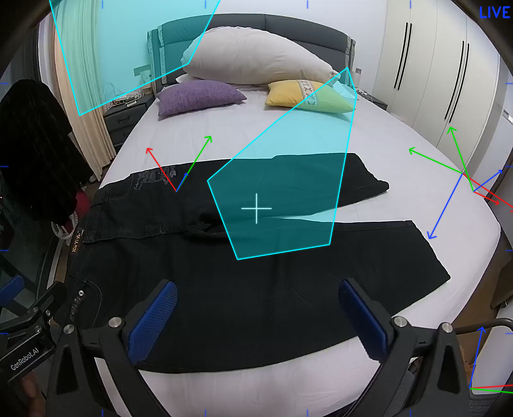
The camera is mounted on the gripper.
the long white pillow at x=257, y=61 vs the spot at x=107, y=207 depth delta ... 616 millimetres
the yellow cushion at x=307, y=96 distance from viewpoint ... 794 millimetres
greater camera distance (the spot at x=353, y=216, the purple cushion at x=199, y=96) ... the purple cushion at x=199, y=96
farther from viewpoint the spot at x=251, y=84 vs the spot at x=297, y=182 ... the spot at x=251, y=84
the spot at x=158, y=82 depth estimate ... 1417 millimetres
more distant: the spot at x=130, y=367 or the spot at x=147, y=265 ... the spot at x=147, y=265
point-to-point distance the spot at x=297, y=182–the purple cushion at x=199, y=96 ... 729 millimetres
